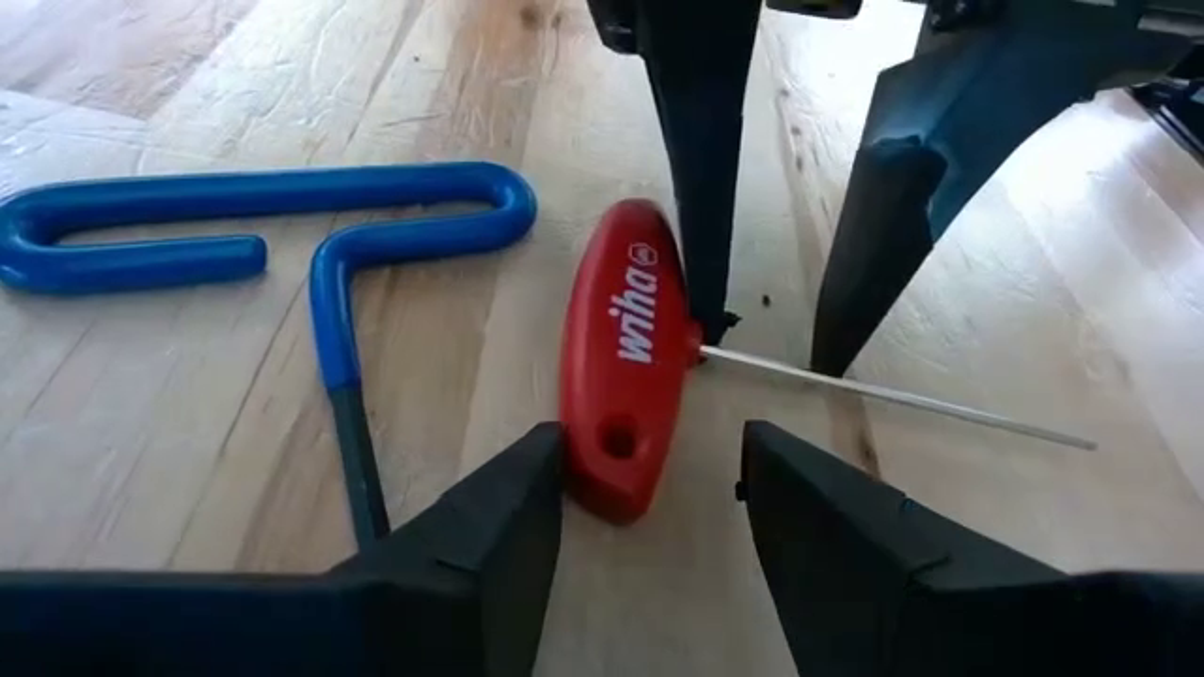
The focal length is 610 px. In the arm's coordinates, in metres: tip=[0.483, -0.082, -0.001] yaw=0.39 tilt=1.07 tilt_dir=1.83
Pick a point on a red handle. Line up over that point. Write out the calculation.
Red handle: at (629, 354)
Going straight down, the gripper lands at: (662, 449)
Offset right in the image ~ -0.010 m
Offset up in the image ~ 0.010 m
Image right, in the arm's axes = (cos(yaw), sin(yaw)) = (cos(0.39), sin(0.39)) = (0.925, 0.380)
Image up, in the arm's axes = (-sin(yaw), cos(yaw)) = (-0.380, 0.925)
Move = offset right * image right + offset up * image up = -0.010 * (0.925, 0.380) + 0.010 * (-0.380, 0.925) = (-0.013, 0.005) m
Goal = tip + move = (0.483, -0.082) + (-0.013, 0.005) = (0.470, -0.077) m
Length of the move = sqrt((-0.013)**2 + 0.005**2) = 0.014 m
Lined up before moving (within 0.02 m)? 0.014 < 0.02, so yes
